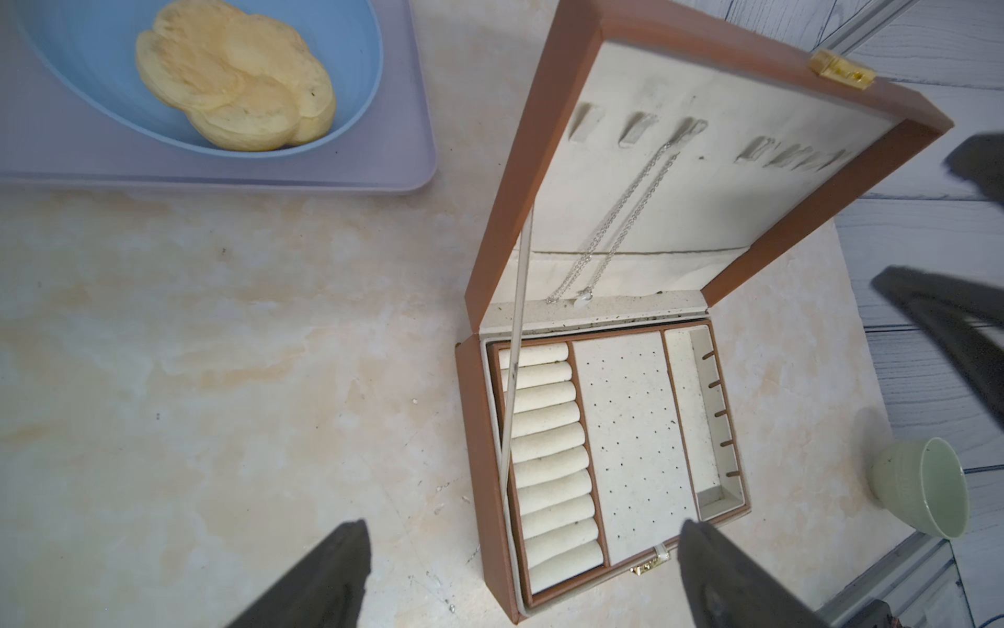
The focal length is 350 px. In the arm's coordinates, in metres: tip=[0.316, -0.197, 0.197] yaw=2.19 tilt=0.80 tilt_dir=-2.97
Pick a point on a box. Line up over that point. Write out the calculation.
Box: pixel (692, 151)
Spot straight below the gripper: (412, 460)
Error right in the image ≈ 0.089 m
Error up in the image ≈ 0.139 m
Image right, in the arm's axes = (cos(yaw), sin(yaw)) = (cos(2.19), sin(2.19)) = (-0.580, 0.814)
Image up, in the arm's axes = (-sin(yaw), cos(yaw)) = (-0.814, -0.580)
Move = error right × image right + error up × image up = 0.089 × (-0.580, 0.814) + 0.139 × (-0.814, -0.580) = (-0.165, -0.008) m
Target = tip + move = (0.316, -0.197) + (-0.165, -0.008) = (0.151, -0.205) m
Length of the move = √((-0.165)² + (-0.008)²) = 0.165 m
Lined up to begin with (within 0.02 m)? 0.165 ≥ 0.02, so no
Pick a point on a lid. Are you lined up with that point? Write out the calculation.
Lid: pixel (657, 81)
Spot straight below the gripper: (412, 460)
Error right in the image ≈ 0.045 m
Error up in the image ≈ 0.136 m
Image right, in the arm's axes = (cos(yaw), sin(yaw)) = (cos(2.19), sin(2.19)) = (-0.580, 0.814)
Image up, in the arm's axes = (-sin(yaw), cos(yaw)) = (-0.814, -0.580)
Move = error right × image right + error up × image up = 0.045 × (-0.580, 0.814) + 0.136 × (-0.814, -0.580) = (-0.137, -0.042) m
Target = tip + move = (0.316, -0.197) + (-0.137, -0.042) = (0.179, -0.239) m
Length of the move = √((-0.137)² + (-0.042)²) = 0.143 m
Lined up (within 0.02 m)? 0.143 ≥ 0.02, so no
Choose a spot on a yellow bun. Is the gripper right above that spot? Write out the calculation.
Yellow bun: pixel (228, 66)
Spot straight below the gripper: (412, 460)
Error right in the image ≈ -0.131 m
Error up in the image ≈ 0.226 m
Image right, in the arm's axes = (cos(yaw), sin(yaw)) = (cos(2.19), sin(2.19)) = (-0.580, 0.814)
Image up, in the arm's axes = (-sin(yaw), cos(yaw)) = (-0.814, -0.580)
Move = error right × image right + error up × image up = -0.131 × (-0.580, 0.814) + 0.226 × (-0.814, -0.580) = (-0.108, -0.238) m
Target = tip + move = (0.316, -0.197) + (-0.108, -0.238) = (0.208, -0.435) m
Length of the move = √((-0.108)² + (-0.238)²) = 0.261 m
Lined up (within 0.02 m)? 0.261 ≥ 0.02, so no
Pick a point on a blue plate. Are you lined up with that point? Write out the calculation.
Blue plate: pixel (99, 73)
Spot straight below the gripper: (412, 460)
Error right in the image ≈ -0.200 m
Error up in the image ≈ 0.220 m
Image right, in the arm's axes = (cos(yaw), sin(yaw)) = (cos(2.19), sin(2.19)) = (-0.580, 0.814)
Image up, in the arm's axes = (-sin(yaw), cos(yaw)) = (-0.814, -0.580)
Move = error right × image right + error up × image up = -0.200 × (-0.580, 0.814) + 0.220 × (-0.814, -0.580) = (-0.063, -0.290) m
Target = tip + move = (0.316, -0.197) + (-0.063, -0.290) = (0.253, -0.487) m
Length of the move = √((-0.063)² + (-0.290)²) = 0.297 m
Lined up (within 0.02 m)? 0.297 ≥ 0.02, so no
